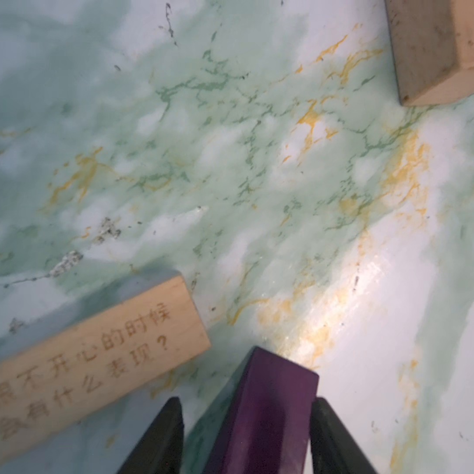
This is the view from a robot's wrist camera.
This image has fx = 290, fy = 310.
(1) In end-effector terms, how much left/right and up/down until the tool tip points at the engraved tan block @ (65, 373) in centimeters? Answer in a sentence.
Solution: The offset is 5.2 cm to the left and 1.7 cm up.
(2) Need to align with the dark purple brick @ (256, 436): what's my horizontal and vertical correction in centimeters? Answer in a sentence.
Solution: Move 0.5 cm to the right and 0.8 cm down.
